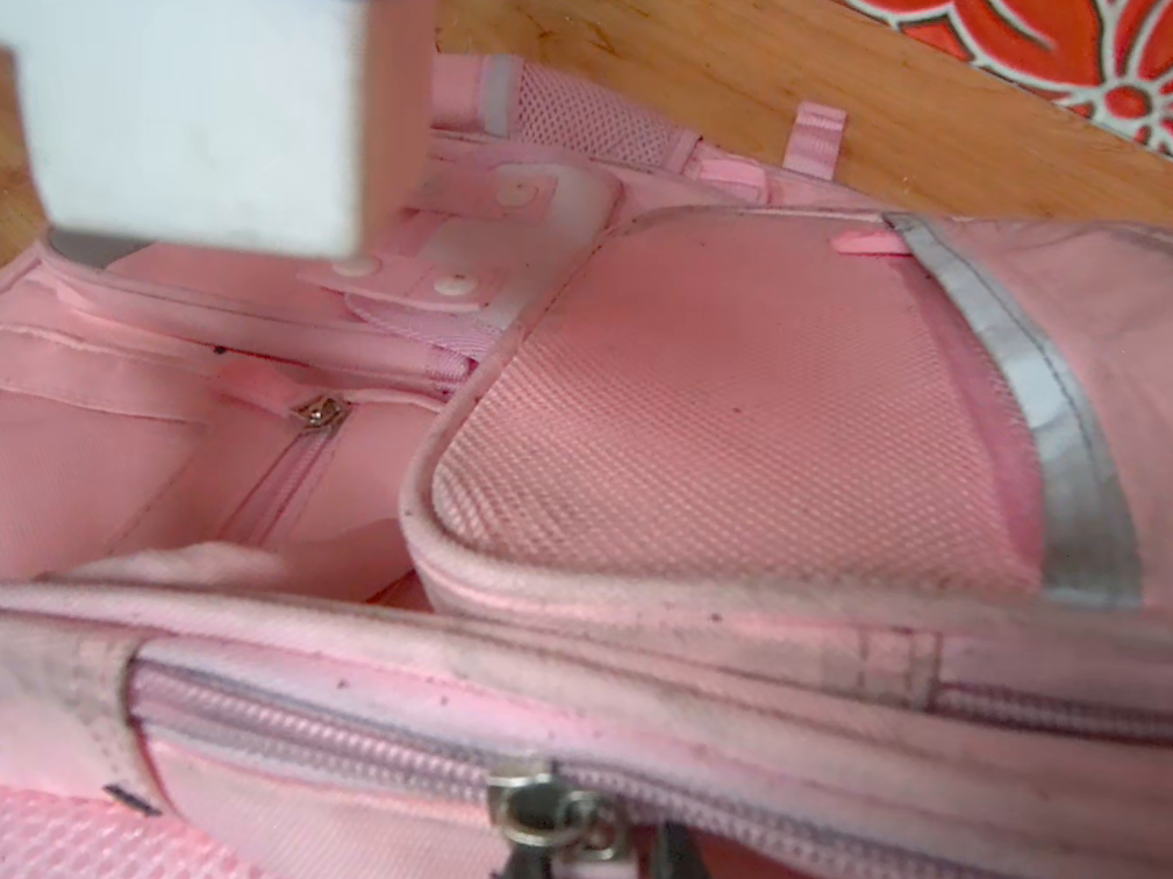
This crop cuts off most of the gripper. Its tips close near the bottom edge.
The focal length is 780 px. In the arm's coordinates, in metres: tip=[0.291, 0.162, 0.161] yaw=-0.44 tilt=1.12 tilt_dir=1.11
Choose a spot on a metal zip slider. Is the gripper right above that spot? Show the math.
Metal zip slider: at (549, 815)
Where the gripper would land: (592, 865)
Offset right in the picture ≈ -0.006 m
Offset up in the picture ≈ 0.003 m
Picture right, in the arm's axes = (cos(yaw), sin(yaw)) = (cos(-0.44), sin(-0.44)) = (0.905, -0.426)
Picture up, in the arm's axes = (-sin(yaw), cos(yaw)) = (0.426, 0.905)
Move = offset right · picture right + offset up · picture up = -0.006 · (0.905, -0.426) + 0.003 · (0.426, 0.905) = (-0.004, 0.005) m
Goal = tip + move = (0.291, 0.162) + (-0.004, 0.005) = (0.287, 0.167) m
Distance to move = √((-0.004)² + 0.005²) = 0.006 m
Lined up (within 0.02 m)? 0.006 < 0.02, so yes
